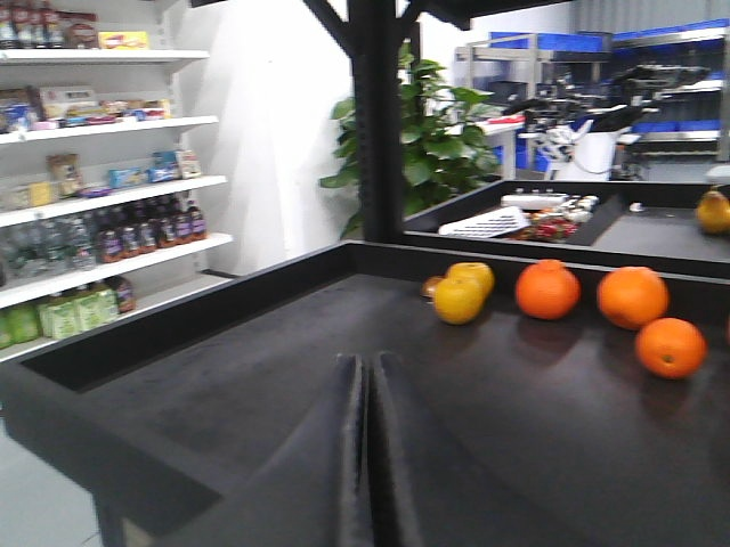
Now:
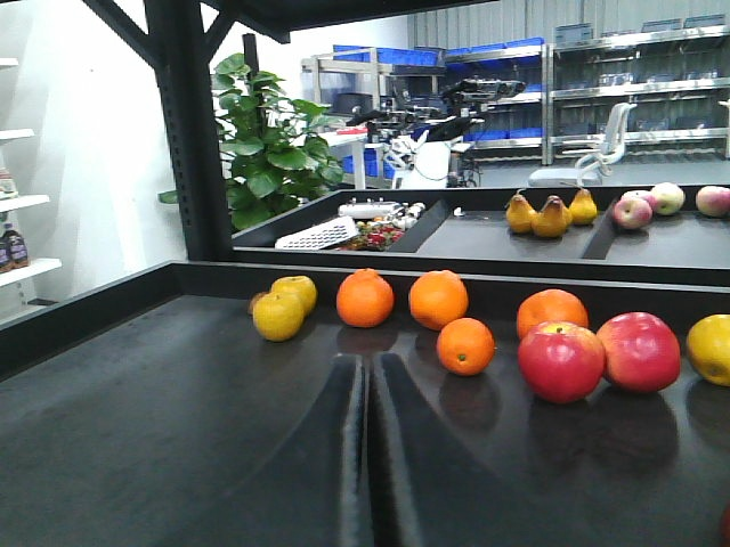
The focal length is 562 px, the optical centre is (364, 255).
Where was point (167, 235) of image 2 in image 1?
[322, 217]
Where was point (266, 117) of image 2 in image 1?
[423, 106]
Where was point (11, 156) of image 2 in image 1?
[196, 140]
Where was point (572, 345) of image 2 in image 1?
out of view
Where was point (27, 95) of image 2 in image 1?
[213, 84]
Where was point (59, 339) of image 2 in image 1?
[258, 303]
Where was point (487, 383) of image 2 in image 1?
[695, 389]
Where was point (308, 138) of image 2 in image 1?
[465, 127]
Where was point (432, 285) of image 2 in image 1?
[627, 281]
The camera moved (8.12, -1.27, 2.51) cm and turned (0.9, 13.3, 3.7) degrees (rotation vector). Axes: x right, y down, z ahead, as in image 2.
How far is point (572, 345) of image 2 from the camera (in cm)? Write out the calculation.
In image 1: out of view, so can't triangulate
Depth by eye ≈ 63.3 cm
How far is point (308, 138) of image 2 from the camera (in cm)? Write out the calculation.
In image 1: (465, 127)
Lens distortion: small
Corrected for the turn = (465, 127) rotated by (-0.9, -13.3, -3.7) degrees = (325, 136)
Shift in x = 325 − 308 = 17 px
Pixels from centre = 325 − 364 = -39 px
Depth = (focal length × move right − pixels from centre × move ahead) ÷ shift = (562 × 8.12 − (-39) × 2.51) ÷ 17 = (4563.44 − (-97.89)) ÷ 17 = 4661.33 ÷ 17 = 274.2 cm
